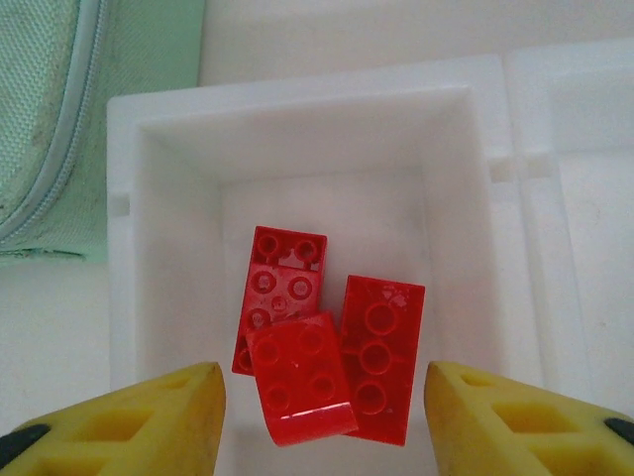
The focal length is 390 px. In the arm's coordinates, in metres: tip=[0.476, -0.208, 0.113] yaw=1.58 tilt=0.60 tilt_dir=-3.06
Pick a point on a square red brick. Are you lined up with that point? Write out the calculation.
Square red brick: at (299, 377)
Going straight down, the gripper lands at: (330, 354)
Error right in the picture ≈ -0.011 m
Error up in the picture ≈ -0.007 m
Picture right, in the arm's axes = (cos(yaw), sin(yaw)) = (cos(1.58), sin(1.58)) = (-0.009, 1.000)
Picture up, in the arm's axes = (-sin(yaw), cos(yaw)) = (-1.000, -0.009)
Move = error right * picture right + error up * picture up = -0.011 * (-0.009, 1.000) + (-0.007) * (-1.000, -0.009) = (0.007, -0.011) m
Target = tip + move = (0.476, -0.208) + (0.007, -0.011) = (0.483, -0.219) m
Length of the move = sqrt(0.007^2 + (-0.011)^2) = 0.013 m
Lined up (within 0.02 m)? 0.013 < 0.02, so yes
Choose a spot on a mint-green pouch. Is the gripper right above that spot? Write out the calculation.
Mint-green pouch: at (50, 119)
Going straight down, the gripper lands at: (330, 354)
Error right in the picture ≈ -0.077 m
Error up in the picture ≈ 0.072 m
Picture right, in the arm's axes = (cos(yaw), sin(yaw)) = (cos(1.58), sin(1.58)) = (-0.009, 1.000)
Picture up, in the arm's axes = (-sin(yaw), cos(yaw)) = (-1.000, -0.009)
Move = error right * picture right + error up * picture up = -0.077 * (-0.009, 1.000) + 0.072 * (-1.000, -0.009) = (-0.071, -0.078) m
Target = tip + move = (0.476, -0.208) + (-0.071, -0.078) = (0.405, -0.286) m
Length of the move = sqrt((-0.071)^2 + (-0.078)^2) = 0.105 m
Lined up (within 0.02 m)? 0.105 >= 0.02, so no
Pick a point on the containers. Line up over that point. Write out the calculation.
Containers: at (298, 110)
Going straight down, the gripper lands at: (330, 354)
Error right in the picture ≈ -0.007 m
Error up in the picture ≈ 0.077 m
Picture right, in the arm's axes = (cos(yaw), sin(yaw)) = (cos(1.58), sin(1.58)) = (-0.009, 1.000)
Picture up, in the arm's axes = (-sin(yaw), cos(yaw)) = (-1.000, -0.009)
Move = error right * picture right + error up * picture up = -0.007 * (-0.009, 1.000) + 0.077 * (-1.000, -0.009) = (-0.077, -0.008) m
Target = tip + move = (0.476, -0.208) + (-0.077, -0.008) = (0.399, -0.216) m
Length of the move = sqrt((-0.077)^2 + (-0.008)^2) = 0.077 m
Lined up before the move (within 0.02 m)? 0.077 >= 0.02, so no
